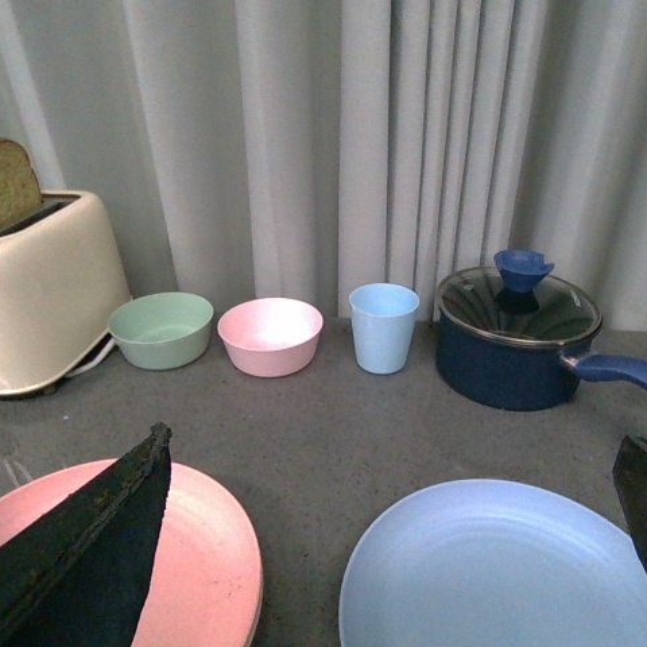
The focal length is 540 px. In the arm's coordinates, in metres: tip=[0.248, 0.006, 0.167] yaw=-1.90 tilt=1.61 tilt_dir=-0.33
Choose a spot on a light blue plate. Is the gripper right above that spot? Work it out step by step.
Light blue plate: pixel (492, 566)
Where the gripper would land: below the picture
Gap right in the picture ≈ 0.092 m
Gap up in the picture ≈ 0.183 m
Picture right, in the arm's axes = (cos(yaw), sin(yaw)) = (cos(-1.90), sin(-1.90)) = (-0.323, -0.946)
Picture up, in the arm's axes = (-sin(yaw), cos(yaw)) = (0.946, -0.323)
Move = gap right · picture right + gap up · picture up = 0.092 · (-0.323, -0.946) + 0.183 · (0.946, -0.323) = (0.143, -0.146) m
Target = tip + move = (0.248, 0.006) + (0.143, -0.146) = (0.391, -0.140) m
Length of the move = √(0.143² + (-0.146)²) = 0.204 m
Lined up (within 0.02 m)? 0.204 ≥ 0.02, so no
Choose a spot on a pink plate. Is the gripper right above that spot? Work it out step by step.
Pink plate: pixel (201, 538)
Where the gripper would land: below the picture
Gap right in the picture ≈ -0.119 m
Gap up in the picture ≈ 0.197 m
Picture right, in the arm's axes = (cos(yaw), sin(yaw)) = (cos(-1.90), sin(-1.90)) = (-0.323, -0.946)
Picture up, in the arm's axes = (-sin(yaw), cos(yaw)) = (0.946, -0.323)
Move = gap right · picture right + gap up · picture up = -0.119 · (-0.323, -0.946) + 0.197 · (0.946, -0.323) = (0.225, 0.049) m
Target = tip + move = (0.248, 0.006) + (0.225, 0.049) = (0.473, 0.055) m
Length of the move = √(0.225² + 0.049²) = 0.230 m
Lined up (within 0.02 m)? 0.230 ≥ 0.02, so no
